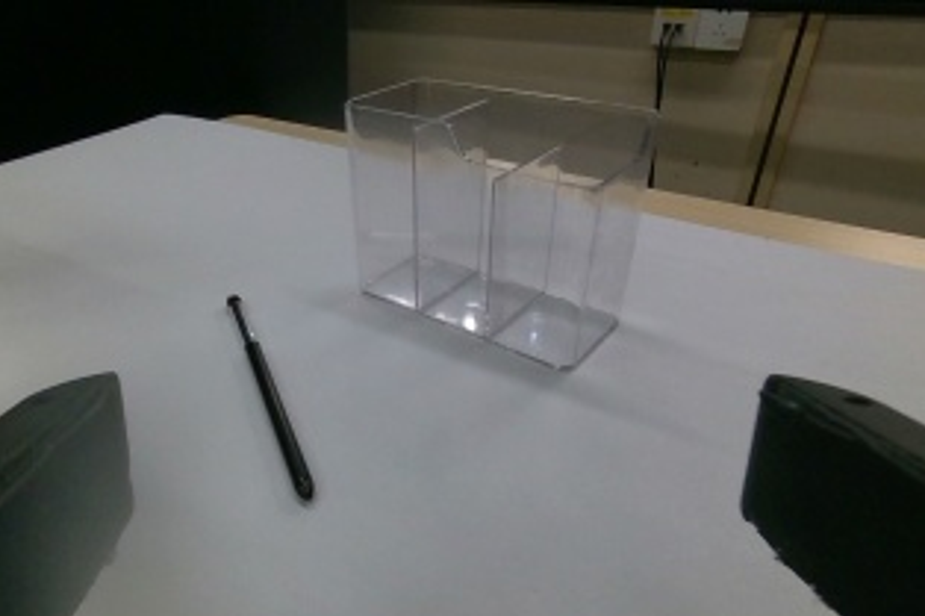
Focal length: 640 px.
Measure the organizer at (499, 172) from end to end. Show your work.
Actual size ≈ 13.0 cm
Endpoints: (355, 203), (632, 242)
Apparent size = √((632 - 355)² + (242 - 203)²) = 280 px
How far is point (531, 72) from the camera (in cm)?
150.2
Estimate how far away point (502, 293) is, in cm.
28.3
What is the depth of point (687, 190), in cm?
144.9
